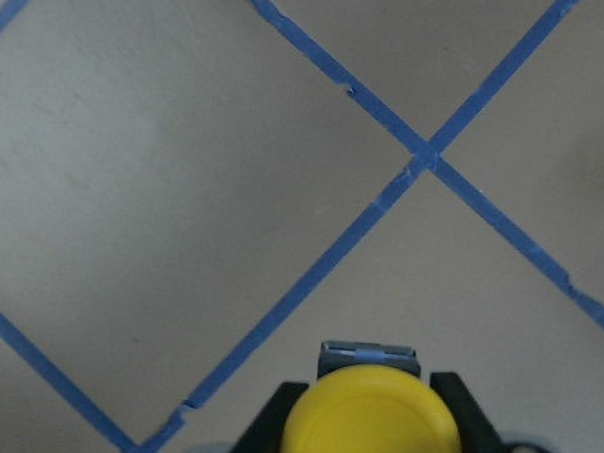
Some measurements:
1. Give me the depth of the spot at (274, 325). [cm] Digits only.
34.4
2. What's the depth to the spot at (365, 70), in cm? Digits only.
33.3
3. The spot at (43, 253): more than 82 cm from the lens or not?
no
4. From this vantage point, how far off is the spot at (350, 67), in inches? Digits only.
13.1
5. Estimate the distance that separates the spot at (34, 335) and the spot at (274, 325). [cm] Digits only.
14.2
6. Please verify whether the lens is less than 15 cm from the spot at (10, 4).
no
